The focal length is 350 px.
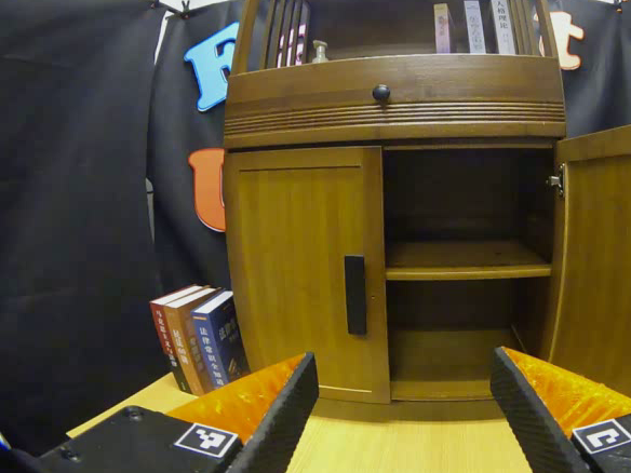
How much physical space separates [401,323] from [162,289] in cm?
80.4

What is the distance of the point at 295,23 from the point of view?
709 millimetres

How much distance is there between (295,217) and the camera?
52.9cm

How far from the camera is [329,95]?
0.479m

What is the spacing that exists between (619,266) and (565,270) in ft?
0.403

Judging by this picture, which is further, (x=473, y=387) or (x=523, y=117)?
(x=473, y=387)

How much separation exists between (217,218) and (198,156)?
0.239m

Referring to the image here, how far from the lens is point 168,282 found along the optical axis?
1167 mm

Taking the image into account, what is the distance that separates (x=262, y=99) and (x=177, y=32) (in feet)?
3.025

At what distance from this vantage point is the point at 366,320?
518mm

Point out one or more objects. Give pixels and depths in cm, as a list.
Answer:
- wooden shoe cabinet (393,98): 44.8 cm
- top shelf (383,28): 74.5 cm

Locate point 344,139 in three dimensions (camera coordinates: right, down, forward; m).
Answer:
(0.038, -0.158, 0.481)

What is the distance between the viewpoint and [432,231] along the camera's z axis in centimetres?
78.7

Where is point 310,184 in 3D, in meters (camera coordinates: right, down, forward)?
(-0.009, -0.088, 0.511)

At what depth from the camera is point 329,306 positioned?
1.770 feet

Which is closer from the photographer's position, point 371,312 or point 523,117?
point 523,117

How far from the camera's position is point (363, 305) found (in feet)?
1.633

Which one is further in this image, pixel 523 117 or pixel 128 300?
pixel 128 300
